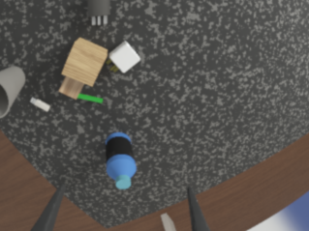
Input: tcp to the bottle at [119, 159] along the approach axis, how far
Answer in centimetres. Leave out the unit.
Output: 20.0
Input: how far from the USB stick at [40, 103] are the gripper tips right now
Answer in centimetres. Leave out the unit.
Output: 35.0
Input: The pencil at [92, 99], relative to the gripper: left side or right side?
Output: left
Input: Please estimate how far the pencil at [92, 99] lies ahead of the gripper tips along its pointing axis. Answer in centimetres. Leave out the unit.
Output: 27.8
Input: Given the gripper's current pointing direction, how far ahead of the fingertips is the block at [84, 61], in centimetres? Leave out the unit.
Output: 23.2
